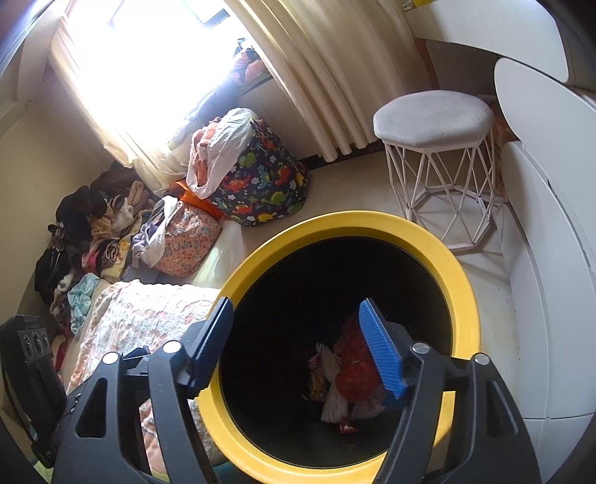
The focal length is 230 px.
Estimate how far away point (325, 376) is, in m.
0.317
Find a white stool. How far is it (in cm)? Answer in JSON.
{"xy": [429, 123], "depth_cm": 40.7}
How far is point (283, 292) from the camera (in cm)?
28.8
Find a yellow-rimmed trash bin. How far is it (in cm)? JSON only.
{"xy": [294, 293], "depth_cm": 29.6}
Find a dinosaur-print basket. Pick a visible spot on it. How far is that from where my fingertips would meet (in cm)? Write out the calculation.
Where the fingertips would meet: pixel (298, 307), depth ≈ 12.9 cm
Dinosaur-print basket: pixel (263, 188), depth ≈ 107.0 cm
Ahead = object depth - fingertip depth = 107.0 - 12.9 = 94.1 cm
Right of the fingertips ≈ -15.8 cm
Down from the fingertips ≈ -30.4 cm
Straight-line distance = sqrt(ahead^2 + right^2 + down^2) = sqrt(94.1^2 + (-15.8)^2 + (-30.4)^2) = 100.1 cm
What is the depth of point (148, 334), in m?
0.337
